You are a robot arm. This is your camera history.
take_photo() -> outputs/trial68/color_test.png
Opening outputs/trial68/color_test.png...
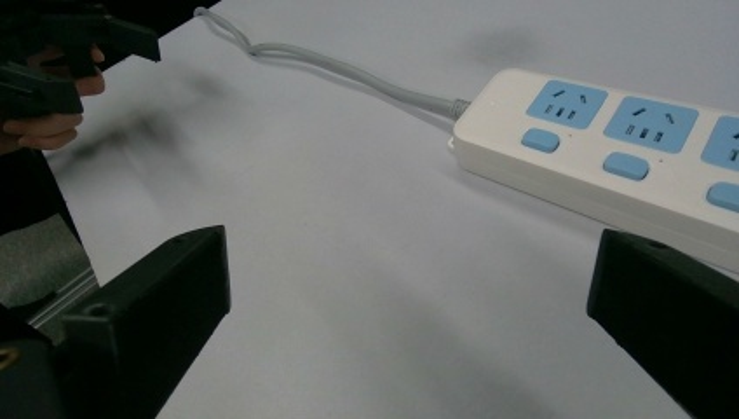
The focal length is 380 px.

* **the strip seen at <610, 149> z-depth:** 19.0 centimetres
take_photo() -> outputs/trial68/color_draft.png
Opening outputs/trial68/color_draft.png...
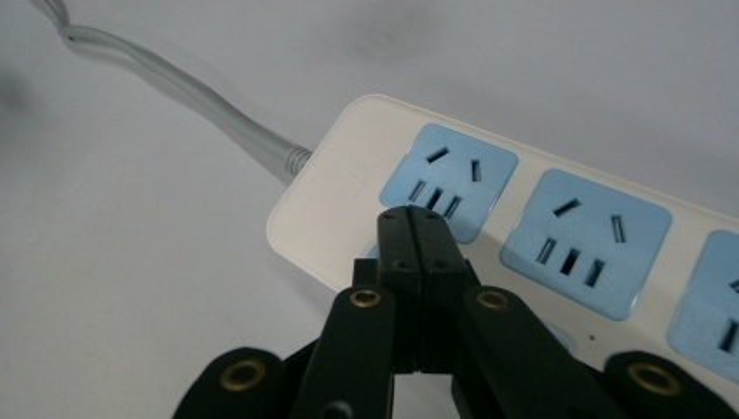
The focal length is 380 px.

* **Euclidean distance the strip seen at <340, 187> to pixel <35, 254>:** 18.6 centimetres
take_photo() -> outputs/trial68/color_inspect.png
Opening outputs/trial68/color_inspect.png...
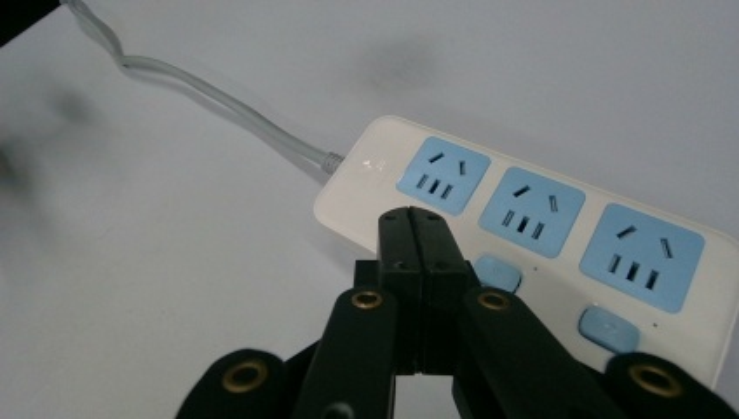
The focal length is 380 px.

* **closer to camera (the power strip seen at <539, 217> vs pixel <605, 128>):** the power strip seen at <539, 217>
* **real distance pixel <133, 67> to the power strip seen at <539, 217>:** 35.5 centimetres
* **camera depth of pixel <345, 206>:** 18.2 centimetres
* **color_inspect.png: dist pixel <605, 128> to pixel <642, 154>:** 2.2 centimetres
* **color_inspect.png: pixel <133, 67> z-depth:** 33.4 centimetres
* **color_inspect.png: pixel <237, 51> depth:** 30.8 centimetres
